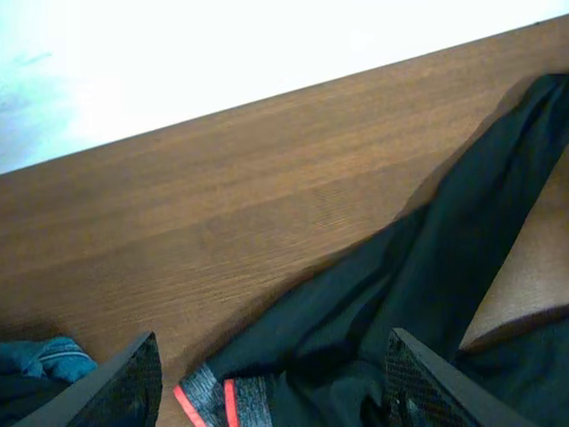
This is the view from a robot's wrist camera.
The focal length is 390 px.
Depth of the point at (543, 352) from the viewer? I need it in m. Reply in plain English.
Along the camera's viewing axis, the point at (543, 352) is 0.433 m out.
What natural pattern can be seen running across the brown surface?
Wood grain lines
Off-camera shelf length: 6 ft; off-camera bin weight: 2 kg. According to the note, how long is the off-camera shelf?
The off-camera shelf is 6 ft long.
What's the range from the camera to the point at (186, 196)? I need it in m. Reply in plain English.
The distance from the camera to the point at (186, 196) comes out to 0.504 m.
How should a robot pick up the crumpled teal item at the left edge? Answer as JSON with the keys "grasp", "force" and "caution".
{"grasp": "pinch a raised fold", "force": "gentle but firm", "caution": "lift slowly so it does not snag or drag"}
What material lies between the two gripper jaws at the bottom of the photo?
Dark fabric
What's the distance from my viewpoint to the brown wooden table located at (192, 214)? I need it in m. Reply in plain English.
The camera sees the brown wooden table located at (192, 214) at a depth of 0.497 m.
